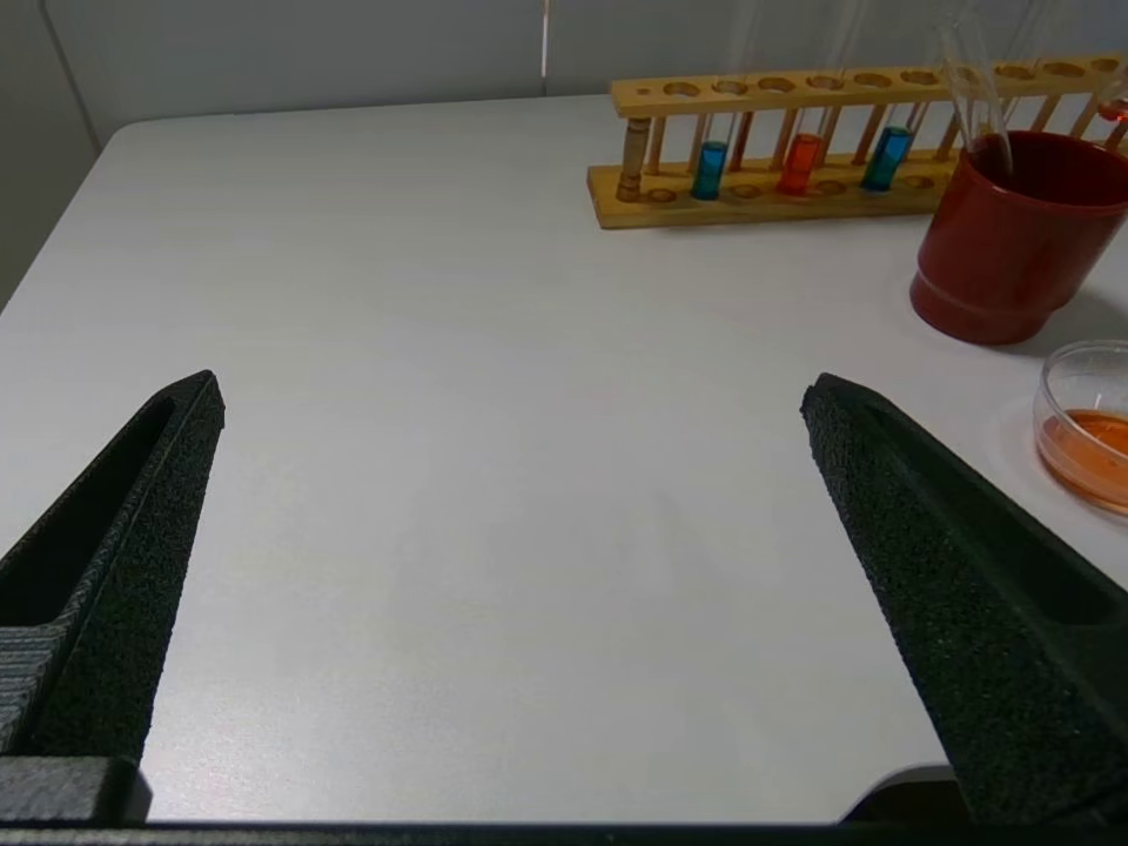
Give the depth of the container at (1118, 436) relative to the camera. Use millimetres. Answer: Estimated at 302 mm.
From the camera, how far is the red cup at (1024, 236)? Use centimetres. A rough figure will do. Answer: I'd estimate 32 cm.
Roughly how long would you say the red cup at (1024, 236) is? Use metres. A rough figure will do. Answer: 0.10 m.
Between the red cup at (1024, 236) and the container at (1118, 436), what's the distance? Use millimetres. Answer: It comes to 89 mm.
